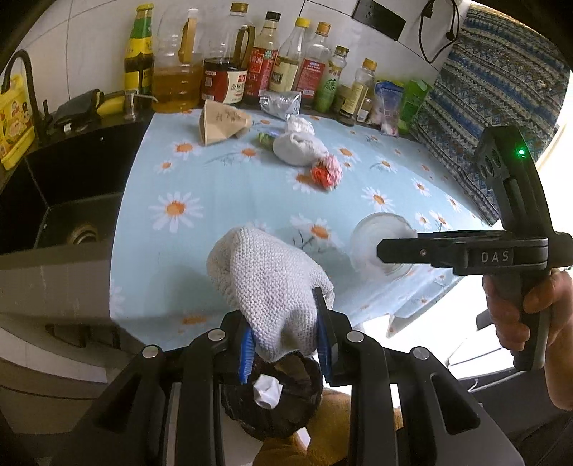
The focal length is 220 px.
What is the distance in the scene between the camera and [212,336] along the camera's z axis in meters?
0.07

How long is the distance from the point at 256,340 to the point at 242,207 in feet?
0.64

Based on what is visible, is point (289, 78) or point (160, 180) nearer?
point (160, 180)

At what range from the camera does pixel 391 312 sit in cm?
75.7

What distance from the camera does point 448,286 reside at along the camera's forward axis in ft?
2.02

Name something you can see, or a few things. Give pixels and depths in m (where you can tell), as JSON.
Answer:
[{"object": "small green packet", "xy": [266, 138], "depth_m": 0.337}, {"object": "black bin", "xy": [276, 398], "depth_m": 0.460}, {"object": "brown paper bag", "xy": [222, 122], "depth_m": 0.311}, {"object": "dark sink", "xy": [57, 201]}, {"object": "white knitted cloth", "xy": [267, 283], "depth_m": 0.095}, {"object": "silver foil pouch", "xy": [281, 102], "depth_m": 0.402}]

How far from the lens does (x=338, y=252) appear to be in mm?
256

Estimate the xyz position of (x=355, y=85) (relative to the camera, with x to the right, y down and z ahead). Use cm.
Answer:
(16.9, -38.4, 43.8)

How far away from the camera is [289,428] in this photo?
0.37 metres

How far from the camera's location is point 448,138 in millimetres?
554

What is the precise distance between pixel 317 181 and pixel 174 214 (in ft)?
0.66

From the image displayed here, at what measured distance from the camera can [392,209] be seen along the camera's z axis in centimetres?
34.3

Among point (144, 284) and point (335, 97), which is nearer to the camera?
point (144, 284)

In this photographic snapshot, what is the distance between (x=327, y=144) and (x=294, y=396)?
0.61 meters

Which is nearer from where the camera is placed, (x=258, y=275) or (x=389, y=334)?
(x=258, y=275)

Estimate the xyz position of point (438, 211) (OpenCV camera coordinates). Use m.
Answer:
(0.328, -0.060, 0.396)

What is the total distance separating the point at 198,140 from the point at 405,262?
347 mm

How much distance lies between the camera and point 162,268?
0.620 feet
